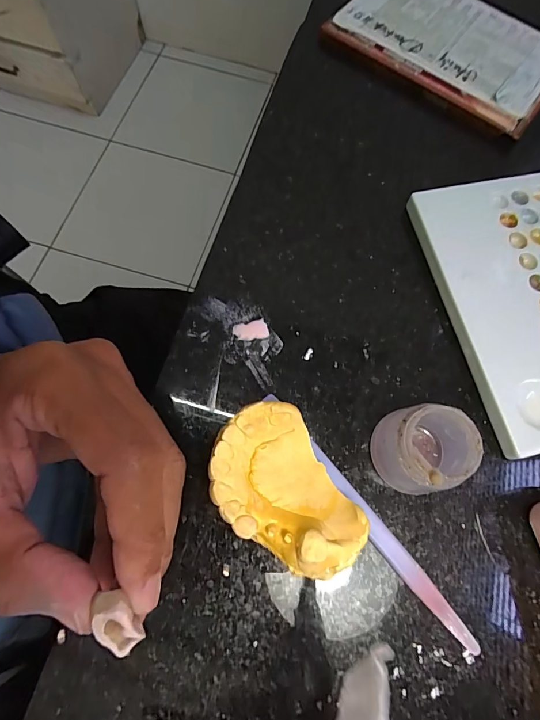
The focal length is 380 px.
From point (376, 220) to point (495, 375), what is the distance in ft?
0.371

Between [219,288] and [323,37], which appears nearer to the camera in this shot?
[219,288]

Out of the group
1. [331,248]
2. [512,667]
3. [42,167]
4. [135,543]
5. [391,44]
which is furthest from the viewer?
[42,167]

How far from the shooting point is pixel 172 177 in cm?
132.7

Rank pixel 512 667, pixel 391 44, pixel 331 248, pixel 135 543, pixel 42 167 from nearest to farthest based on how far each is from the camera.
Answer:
pixel 135 543
pixel 512 667
pixel 331 248
pixel 391 44
pixel 42 167

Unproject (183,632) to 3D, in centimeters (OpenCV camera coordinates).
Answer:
(-3.5, 11.4, 16.3)

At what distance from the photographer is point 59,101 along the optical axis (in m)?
1.240

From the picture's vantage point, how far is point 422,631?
162mm

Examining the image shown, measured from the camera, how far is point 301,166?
234mm

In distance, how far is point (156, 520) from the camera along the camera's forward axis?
0.116 metres

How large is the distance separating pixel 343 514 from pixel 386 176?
0.200m

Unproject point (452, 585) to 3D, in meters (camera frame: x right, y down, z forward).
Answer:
(0.082, 0.101, 0.167)

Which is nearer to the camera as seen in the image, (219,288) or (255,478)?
(255,478)

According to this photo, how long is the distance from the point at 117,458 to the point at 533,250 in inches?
9.18

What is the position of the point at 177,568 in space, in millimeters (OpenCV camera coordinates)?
(-40, 91, 170)

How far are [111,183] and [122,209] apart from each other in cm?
11.1

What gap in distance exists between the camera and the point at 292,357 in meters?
0.200

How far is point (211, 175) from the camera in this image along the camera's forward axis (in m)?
1.264

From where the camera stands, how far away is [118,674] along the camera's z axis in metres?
0.159

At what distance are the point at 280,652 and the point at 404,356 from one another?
0.481 ft

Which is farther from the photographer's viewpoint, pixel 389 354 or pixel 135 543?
pixel 389 354

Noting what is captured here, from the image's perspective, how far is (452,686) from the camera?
0.156 m
